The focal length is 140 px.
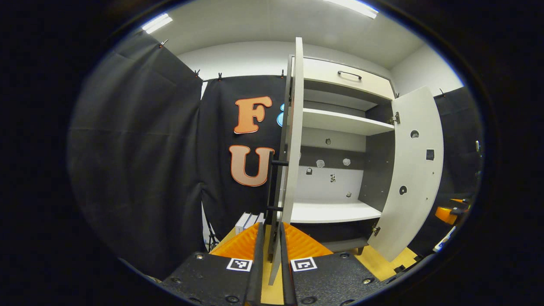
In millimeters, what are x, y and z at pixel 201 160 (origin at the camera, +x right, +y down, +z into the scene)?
(-363, 44, 647)

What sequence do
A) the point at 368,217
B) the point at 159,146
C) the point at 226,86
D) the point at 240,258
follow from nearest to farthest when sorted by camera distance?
the point at 240,258 < the point at 368,217 < the point at 159,146 < the point at 226,86

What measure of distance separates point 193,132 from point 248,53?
71.1 cm

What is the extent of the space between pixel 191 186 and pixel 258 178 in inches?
14.58

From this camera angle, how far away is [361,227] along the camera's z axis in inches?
14.24

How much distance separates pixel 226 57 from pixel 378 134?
41.66 inches

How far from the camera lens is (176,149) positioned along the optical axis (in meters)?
0.582

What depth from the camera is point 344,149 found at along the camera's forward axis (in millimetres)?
529

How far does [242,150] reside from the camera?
0.642 m

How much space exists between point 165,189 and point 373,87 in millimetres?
961

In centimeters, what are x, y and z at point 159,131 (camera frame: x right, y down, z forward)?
(-53.4, -11.8, 49.2)

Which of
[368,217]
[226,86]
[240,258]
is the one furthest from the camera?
[226,86]

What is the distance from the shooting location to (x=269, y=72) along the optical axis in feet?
2.287

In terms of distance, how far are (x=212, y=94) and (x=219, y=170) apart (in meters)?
0.480

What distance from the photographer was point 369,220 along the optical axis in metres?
0.329

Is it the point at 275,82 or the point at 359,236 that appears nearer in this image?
the point at 359,236

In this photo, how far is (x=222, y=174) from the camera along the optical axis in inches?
25.71

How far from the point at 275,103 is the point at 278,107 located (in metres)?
0.030

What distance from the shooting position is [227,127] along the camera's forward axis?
65.1cm

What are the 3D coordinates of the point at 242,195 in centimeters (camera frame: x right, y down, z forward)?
(-14.7, 23.7, 64.1)

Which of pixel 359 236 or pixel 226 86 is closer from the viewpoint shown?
pixel 359 236

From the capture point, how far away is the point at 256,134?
0.643 m

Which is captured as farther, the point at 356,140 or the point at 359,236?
the point at 356,140
